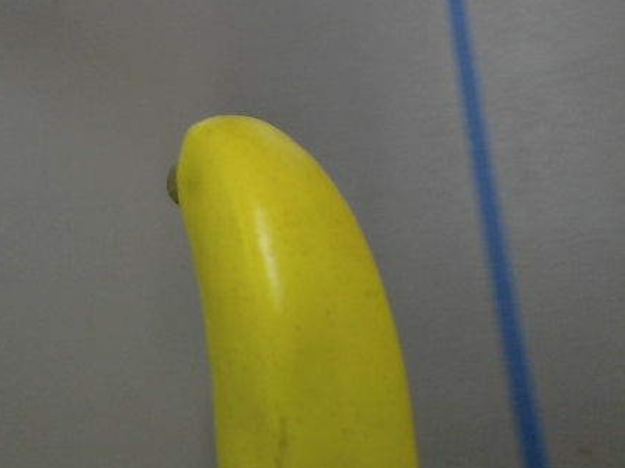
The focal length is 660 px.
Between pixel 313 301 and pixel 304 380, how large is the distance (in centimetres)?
1.5

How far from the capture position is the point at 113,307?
14.61 inches

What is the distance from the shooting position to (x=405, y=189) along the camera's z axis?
0.362m

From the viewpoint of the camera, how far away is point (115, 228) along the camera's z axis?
0.389 metres

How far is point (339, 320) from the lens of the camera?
0.133 m

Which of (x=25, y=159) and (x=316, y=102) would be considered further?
(x=25, y=159)

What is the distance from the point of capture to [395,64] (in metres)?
0.391

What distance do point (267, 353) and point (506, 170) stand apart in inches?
10.12

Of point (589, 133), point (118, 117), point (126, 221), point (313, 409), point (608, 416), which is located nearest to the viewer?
point (313, 409)

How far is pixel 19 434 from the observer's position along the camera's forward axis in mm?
356

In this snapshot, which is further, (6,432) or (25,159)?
(25,159)

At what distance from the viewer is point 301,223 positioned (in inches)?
5.61

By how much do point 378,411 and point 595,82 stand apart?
29.4cm

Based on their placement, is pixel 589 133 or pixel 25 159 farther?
pixel 25 159

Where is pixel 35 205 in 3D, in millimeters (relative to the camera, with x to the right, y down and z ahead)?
(-175, -18, 406)

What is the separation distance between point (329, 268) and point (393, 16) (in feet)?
0.994

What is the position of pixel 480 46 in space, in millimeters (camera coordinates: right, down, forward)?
(96, -108, 384)

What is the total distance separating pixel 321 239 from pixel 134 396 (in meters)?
0.245

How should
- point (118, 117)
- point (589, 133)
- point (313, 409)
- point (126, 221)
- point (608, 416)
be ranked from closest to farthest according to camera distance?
1. point (313, 409)
2. point (608, 416)
3. point (589, 133)
4. point (126, 221)
5. point (118, 117)

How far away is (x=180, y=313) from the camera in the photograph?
36.2 cm

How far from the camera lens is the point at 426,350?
331 mm

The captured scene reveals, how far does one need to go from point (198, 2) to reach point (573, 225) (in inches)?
10.83

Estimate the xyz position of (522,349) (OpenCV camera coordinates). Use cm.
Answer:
(9.7, 5.3, 32.3)
